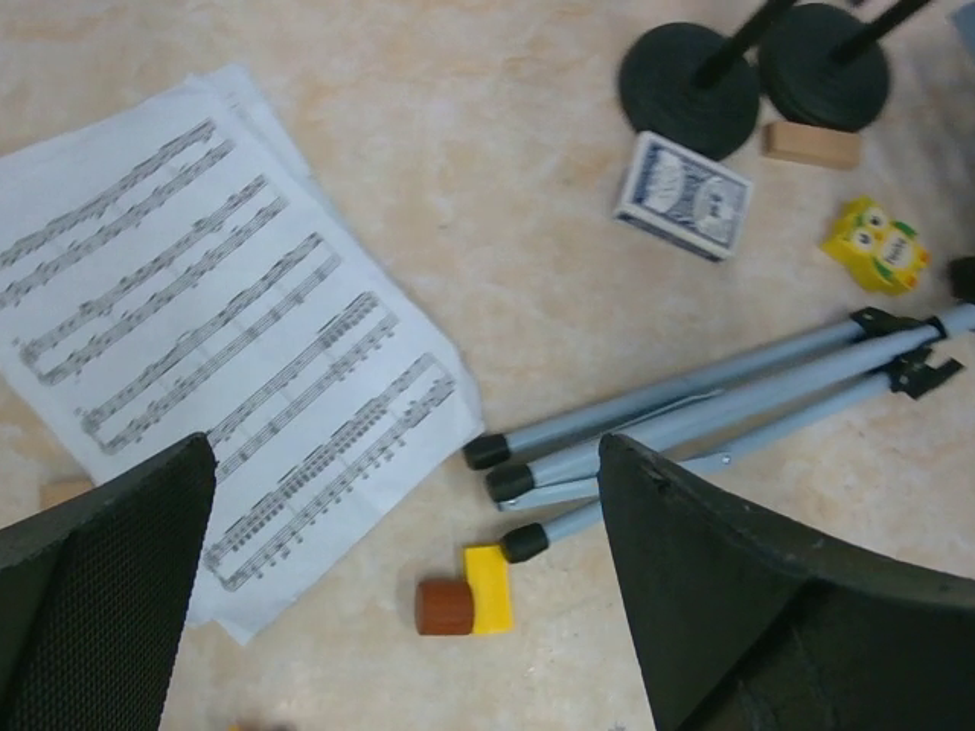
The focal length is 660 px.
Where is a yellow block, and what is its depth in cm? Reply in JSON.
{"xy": [483, 556], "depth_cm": 39.2}
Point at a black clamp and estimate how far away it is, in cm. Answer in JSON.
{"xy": [919, 376], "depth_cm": 43.7}
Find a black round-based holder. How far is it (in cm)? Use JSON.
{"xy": [689, 79], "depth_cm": 47.9}
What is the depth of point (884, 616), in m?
0.060
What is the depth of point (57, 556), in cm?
8.2
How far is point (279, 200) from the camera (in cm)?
42.1
